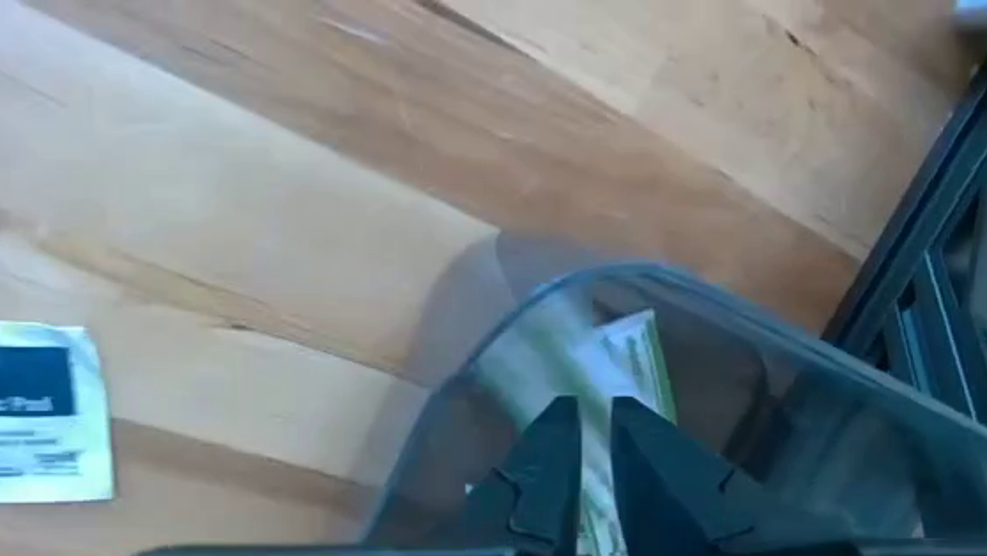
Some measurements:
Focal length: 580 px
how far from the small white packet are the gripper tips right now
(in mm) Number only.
152
